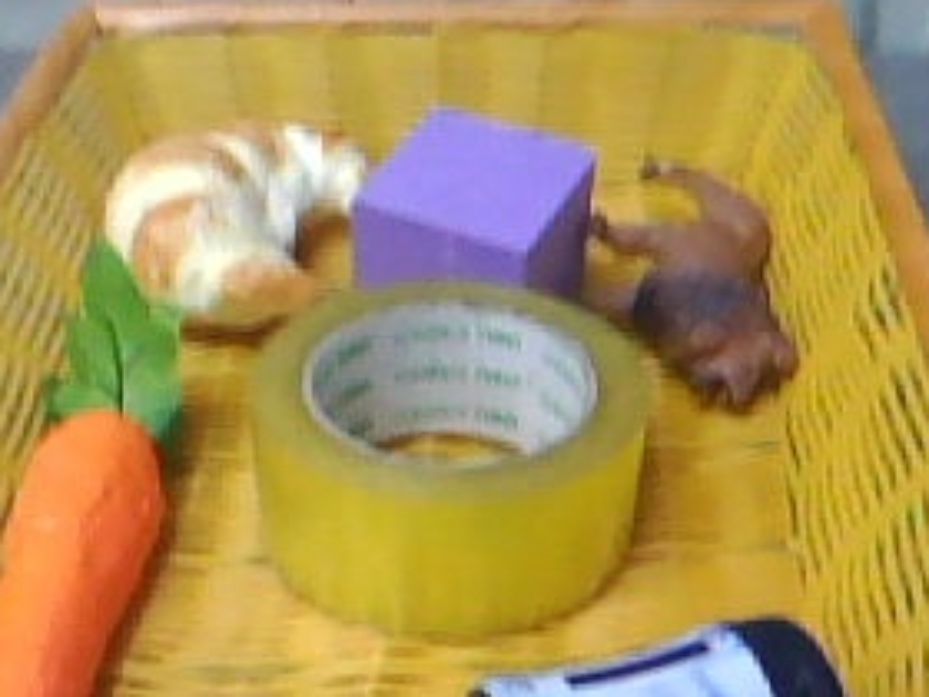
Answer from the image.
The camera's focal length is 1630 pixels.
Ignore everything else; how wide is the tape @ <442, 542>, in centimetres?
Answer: Roughly 10.1 cm
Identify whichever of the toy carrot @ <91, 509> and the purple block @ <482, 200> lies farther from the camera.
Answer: The purple block
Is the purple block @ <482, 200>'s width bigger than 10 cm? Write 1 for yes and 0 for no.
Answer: 0
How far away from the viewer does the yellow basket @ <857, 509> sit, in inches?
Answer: Roughly 17.4 in
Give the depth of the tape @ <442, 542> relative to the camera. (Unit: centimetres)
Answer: Roughly 41.6 cm
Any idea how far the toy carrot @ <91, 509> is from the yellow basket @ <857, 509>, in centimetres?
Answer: Roughly 20.6 cm
